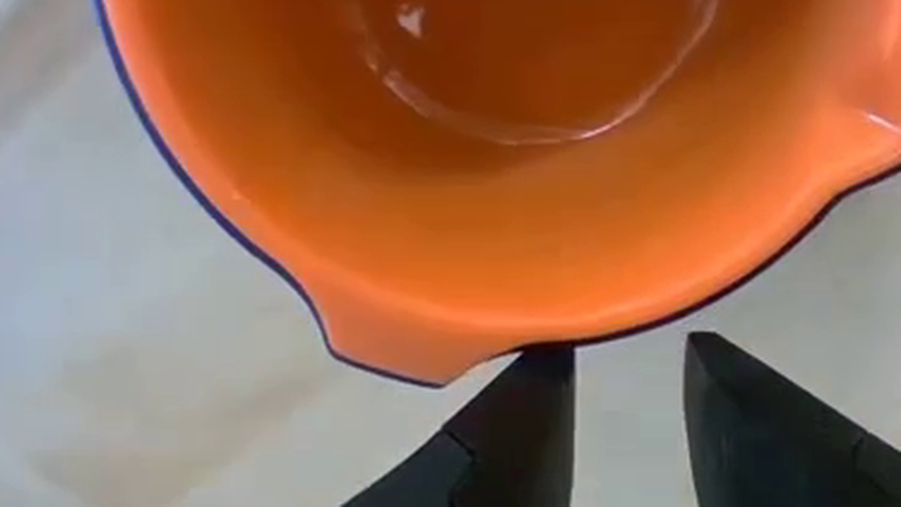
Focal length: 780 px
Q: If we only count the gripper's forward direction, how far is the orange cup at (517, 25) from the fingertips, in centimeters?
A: Approximately 3.8 cm.
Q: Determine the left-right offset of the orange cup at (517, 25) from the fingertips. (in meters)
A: Left: 0.019 m.
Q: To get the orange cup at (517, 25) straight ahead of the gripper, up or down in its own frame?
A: Up.
